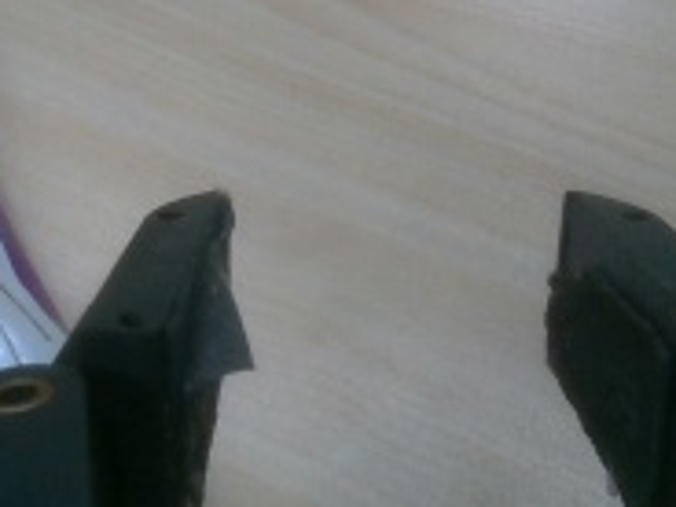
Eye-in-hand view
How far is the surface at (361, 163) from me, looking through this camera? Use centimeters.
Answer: 18 centimeters
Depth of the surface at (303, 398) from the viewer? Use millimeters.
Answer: 153 millimeters
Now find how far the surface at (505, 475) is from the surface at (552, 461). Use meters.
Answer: 0.01 meters
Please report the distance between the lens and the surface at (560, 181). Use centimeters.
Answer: 17 centimeters
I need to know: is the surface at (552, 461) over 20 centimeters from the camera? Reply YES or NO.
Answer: NO
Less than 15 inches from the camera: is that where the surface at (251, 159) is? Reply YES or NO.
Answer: YES
